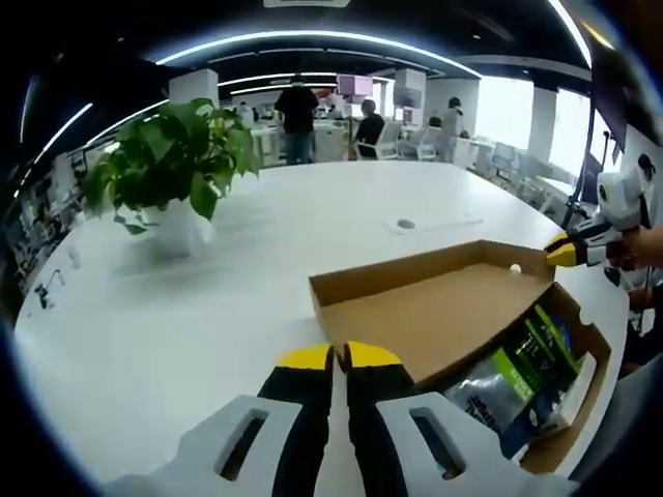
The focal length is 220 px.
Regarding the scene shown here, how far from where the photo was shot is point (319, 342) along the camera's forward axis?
0.243 meters

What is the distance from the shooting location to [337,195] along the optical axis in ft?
1.983

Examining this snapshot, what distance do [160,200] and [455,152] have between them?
14.368 feet

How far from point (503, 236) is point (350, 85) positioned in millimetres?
3212

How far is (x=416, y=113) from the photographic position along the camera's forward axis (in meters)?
3.326

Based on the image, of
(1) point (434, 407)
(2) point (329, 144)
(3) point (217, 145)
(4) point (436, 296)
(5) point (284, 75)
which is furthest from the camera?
(5) point (284, 75)

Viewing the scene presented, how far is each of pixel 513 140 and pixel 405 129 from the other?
9.282ft

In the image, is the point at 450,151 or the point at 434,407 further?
the point at 450,151

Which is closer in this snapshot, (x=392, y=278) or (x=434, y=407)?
(x=434, y=407)

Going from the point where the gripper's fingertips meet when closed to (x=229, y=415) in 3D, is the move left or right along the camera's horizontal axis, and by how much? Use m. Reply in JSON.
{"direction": "left", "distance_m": 0.032}

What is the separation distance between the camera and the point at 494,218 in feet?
1.714

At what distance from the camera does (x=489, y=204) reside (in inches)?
24.12

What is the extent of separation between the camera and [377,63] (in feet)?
14.414

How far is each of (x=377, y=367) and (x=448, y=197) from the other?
675 mm

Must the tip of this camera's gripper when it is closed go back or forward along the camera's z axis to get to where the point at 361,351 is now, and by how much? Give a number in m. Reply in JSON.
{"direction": "back", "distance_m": 0.029}

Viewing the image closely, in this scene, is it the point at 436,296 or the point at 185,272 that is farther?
the point at 185,272

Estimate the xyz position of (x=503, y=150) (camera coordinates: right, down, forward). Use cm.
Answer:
(342.2, -200.8, 328.0)

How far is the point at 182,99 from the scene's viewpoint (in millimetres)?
3174

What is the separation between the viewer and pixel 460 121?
2.736 meters

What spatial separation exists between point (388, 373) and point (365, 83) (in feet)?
11.906

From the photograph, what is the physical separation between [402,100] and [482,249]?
145.27 inches

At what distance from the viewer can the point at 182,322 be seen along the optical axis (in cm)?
24.4

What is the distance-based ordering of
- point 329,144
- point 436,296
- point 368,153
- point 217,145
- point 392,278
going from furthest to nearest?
1. point 329,144
2. point 368,153
3. point 217,145
4. point 392,278
5. point 436,296

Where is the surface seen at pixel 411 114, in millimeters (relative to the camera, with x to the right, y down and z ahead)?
(1291, -2380, 3263)

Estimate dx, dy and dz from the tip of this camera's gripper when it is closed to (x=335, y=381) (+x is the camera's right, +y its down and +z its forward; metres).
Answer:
(-0.003, 0.092, 0.076)

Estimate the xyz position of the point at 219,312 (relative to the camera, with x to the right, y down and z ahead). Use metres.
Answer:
(-0.172, 0.093, 0.268)

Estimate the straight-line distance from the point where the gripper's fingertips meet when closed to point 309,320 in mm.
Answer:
156
